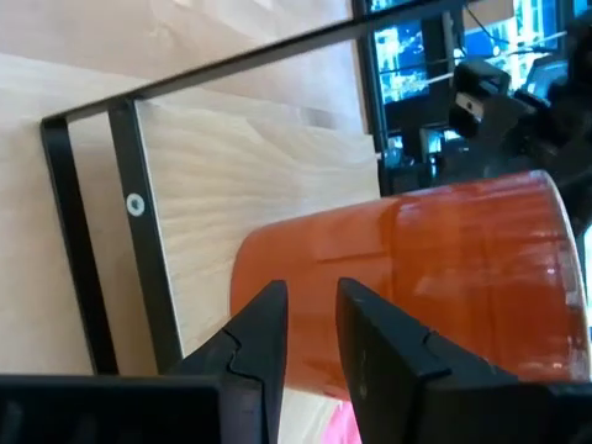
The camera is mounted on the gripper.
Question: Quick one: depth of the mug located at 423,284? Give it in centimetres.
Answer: 14.2

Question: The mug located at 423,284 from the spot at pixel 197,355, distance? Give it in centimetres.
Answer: 10.0

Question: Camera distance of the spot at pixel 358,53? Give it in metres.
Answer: 0.684

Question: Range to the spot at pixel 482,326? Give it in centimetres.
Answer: 13.1

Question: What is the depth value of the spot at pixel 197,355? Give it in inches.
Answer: 2.5

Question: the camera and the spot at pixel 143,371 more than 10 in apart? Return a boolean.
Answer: false

